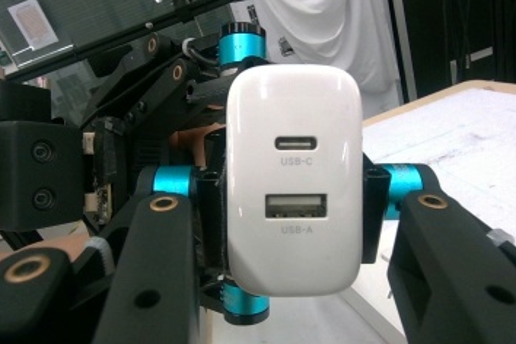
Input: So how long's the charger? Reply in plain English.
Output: I make the charger about 6.0 centimeters.
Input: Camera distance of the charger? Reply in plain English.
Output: Estimated at 8.0 centimeters.
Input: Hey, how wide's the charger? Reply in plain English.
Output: 3.5 centimeters
